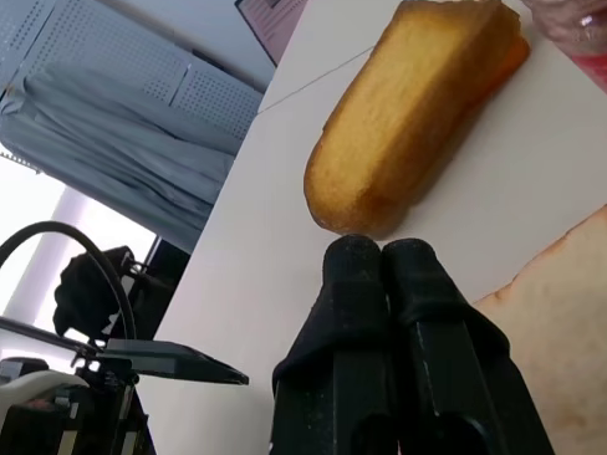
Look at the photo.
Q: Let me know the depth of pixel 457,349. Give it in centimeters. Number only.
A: 6.3
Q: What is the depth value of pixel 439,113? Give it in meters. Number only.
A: 0.241
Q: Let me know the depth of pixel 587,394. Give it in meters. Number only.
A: 0.131
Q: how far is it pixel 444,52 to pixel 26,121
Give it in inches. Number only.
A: 52.7
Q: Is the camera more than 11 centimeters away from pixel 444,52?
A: yes
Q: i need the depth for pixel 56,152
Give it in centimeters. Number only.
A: 133.0
